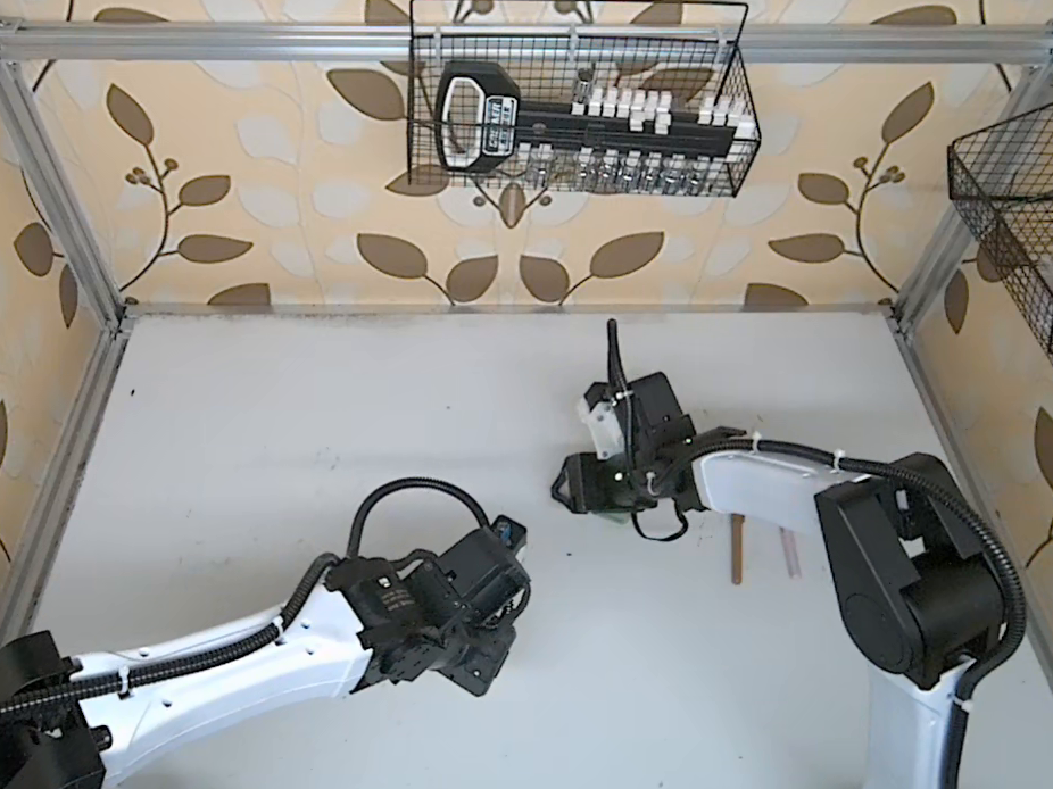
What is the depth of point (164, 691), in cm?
46.4
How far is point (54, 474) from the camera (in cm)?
110.9
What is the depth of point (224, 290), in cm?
124.0
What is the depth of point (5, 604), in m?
0.992
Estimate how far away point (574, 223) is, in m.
1.139
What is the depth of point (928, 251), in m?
1.170
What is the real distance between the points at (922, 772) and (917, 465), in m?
0.220
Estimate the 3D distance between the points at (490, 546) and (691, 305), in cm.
75.6
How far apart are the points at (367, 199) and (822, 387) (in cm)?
65.6
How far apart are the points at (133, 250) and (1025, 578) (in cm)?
123.4
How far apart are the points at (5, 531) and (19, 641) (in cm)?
61.8
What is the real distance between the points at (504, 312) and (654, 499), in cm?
53.2
